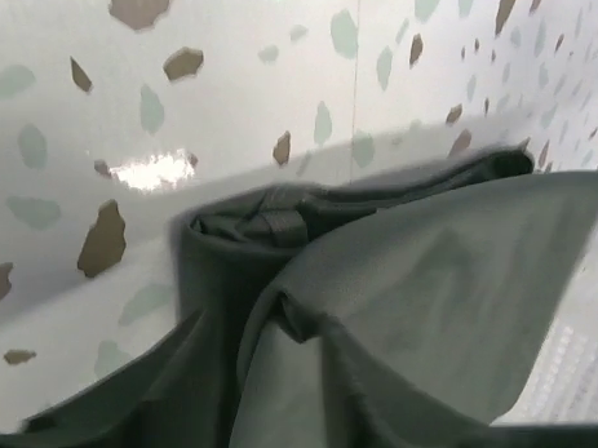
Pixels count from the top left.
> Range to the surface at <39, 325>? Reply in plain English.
The surface at <39, 325> appears at a camera distance of 5.9 inches.
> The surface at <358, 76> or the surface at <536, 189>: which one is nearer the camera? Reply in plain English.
Measured from the camera, the closer of the surface at <358, 76> and the surface at <536, 189> is the surface at <358, 76>.
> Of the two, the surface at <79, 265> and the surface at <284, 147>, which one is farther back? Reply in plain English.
Of the surface at <79, 265> and the surface at <284, 147>, the more distant from the viewpoint is the surface at <284, 147>.
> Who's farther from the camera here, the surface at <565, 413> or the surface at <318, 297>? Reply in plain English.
Comparing the surface at <565, 413> with the surface at <318, 297>, the object at greater depth is the surface at <565, 413>.
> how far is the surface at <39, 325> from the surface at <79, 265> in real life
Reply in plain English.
In the real scene, the surface at <79, 265> and the surface at <39, 325> are separated by 0.9 inches, point to point.
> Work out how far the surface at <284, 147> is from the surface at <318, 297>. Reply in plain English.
The actual distance between the surface at <284, 147> and the surface at <318, 297> is close to 2.3 inches.
